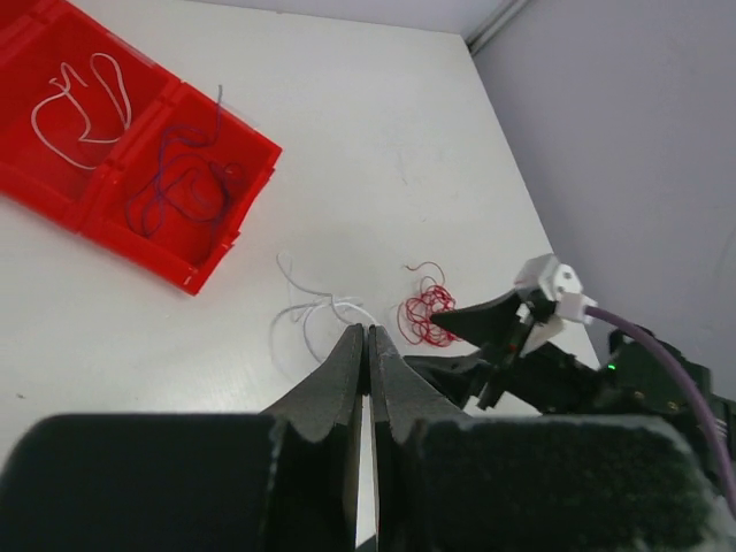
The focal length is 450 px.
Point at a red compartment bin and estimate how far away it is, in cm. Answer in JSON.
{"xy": [116, 150], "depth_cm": 40.6}
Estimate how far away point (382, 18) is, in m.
0.756
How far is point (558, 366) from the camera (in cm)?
38.3
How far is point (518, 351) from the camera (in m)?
0.375
